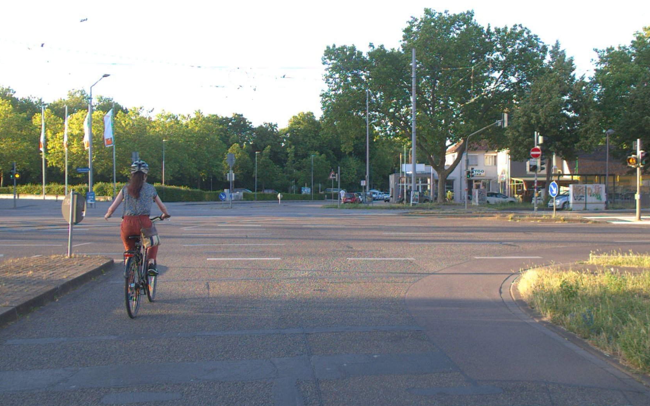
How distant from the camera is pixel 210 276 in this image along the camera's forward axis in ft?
35.1

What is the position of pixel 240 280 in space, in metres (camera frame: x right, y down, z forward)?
(-1.40, 1.23, 10.41)

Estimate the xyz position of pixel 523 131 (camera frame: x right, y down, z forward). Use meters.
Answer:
(15.27, -5.24, 48.56)

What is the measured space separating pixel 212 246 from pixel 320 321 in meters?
8.77

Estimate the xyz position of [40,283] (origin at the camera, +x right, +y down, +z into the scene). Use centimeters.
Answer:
(-402, 108, 882)

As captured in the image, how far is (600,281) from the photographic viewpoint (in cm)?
1006

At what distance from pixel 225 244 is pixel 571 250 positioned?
866 cm

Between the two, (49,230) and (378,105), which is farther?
(378,105)

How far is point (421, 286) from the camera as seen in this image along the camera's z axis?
10016 millimetres

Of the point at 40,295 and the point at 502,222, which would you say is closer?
the point at 40,295

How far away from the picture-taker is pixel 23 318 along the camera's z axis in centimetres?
726

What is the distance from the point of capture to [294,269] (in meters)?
11.8

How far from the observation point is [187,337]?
6515 millimetres

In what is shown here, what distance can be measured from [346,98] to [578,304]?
47.2m

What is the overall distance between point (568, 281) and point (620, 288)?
0.74m

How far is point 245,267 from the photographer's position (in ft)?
39.3

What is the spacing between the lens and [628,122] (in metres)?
51.2

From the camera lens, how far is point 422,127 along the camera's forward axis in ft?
179

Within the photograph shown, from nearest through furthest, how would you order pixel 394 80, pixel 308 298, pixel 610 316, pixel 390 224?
1. pixel 610 316
2. pixel 308 298
3. pixel 390 224
4. pixel 394 80

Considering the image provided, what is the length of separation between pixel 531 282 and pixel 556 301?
224 centimetres

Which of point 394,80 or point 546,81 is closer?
point 546,81

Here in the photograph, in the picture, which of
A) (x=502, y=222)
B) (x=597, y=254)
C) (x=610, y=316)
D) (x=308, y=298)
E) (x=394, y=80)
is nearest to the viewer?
(x=610, y=316)

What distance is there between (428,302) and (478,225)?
14.7 metres
